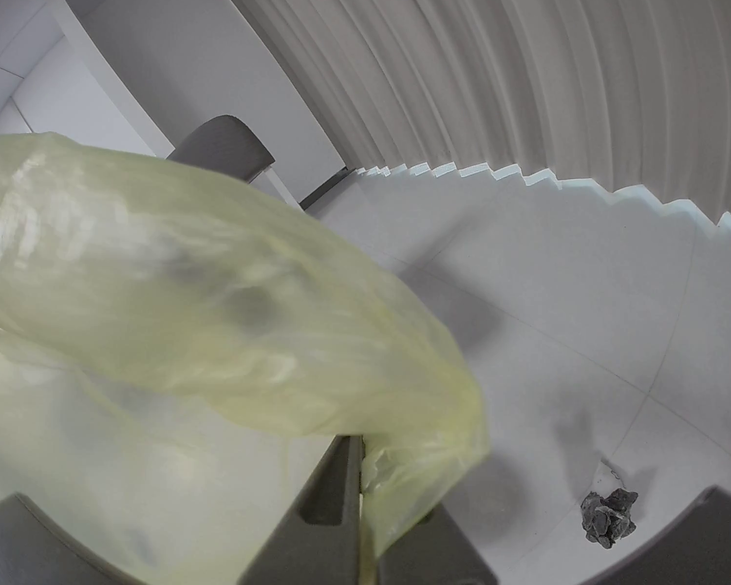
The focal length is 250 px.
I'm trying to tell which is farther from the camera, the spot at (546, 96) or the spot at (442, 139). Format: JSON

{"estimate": "spot at (442, 139)"}

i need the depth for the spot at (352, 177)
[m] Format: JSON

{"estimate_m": 2.34}

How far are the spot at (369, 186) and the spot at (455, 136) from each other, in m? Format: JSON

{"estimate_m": 0.87}

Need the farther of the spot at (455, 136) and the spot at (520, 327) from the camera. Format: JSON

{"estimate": "spot at (455, 136)"}

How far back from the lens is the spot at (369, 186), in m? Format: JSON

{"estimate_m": 1.91}

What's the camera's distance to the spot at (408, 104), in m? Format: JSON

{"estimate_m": 1.21}

